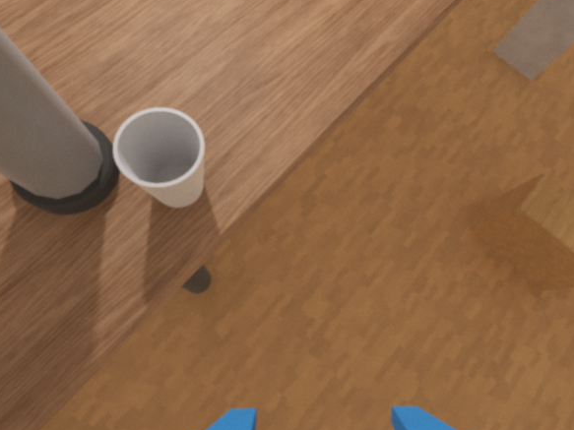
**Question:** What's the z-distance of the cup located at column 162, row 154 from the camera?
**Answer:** 13.4 inches

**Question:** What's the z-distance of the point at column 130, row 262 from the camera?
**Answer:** 13.1 inches

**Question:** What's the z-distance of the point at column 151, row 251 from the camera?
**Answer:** 13.2 inches

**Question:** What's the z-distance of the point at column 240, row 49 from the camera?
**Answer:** 16.1 inches

